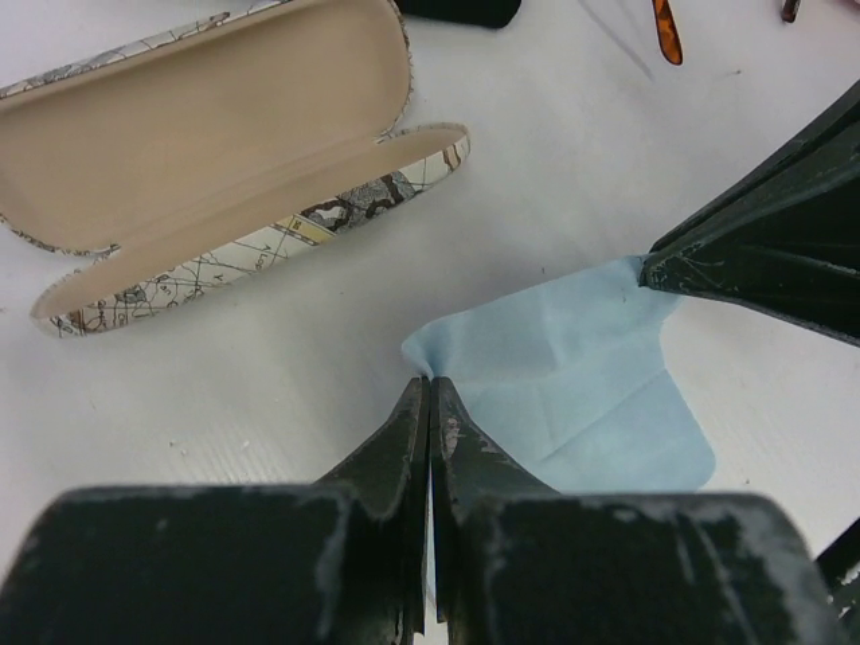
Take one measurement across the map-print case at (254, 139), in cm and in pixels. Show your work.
True size ~ 15.7 cm
Edges: (9, 225), (410, 85)
Size in pixels = sqrt((410 - 9)**2 + (225 - 85)**2) = 425 px
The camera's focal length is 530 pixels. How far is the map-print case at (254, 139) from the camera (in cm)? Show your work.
Distance = focal length * true size / size in pixels = 530 * 15.7 / 425 = 19.6 cm
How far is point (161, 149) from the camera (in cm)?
19.4
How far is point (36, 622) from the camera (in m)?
0.029
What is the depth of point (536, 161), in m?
0.243
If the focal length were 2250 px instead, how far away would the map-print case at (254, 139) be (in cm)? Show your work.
Distance = focal length * true size / size in pixels = 2250 * 15.7 / 425 = 83.1 cm
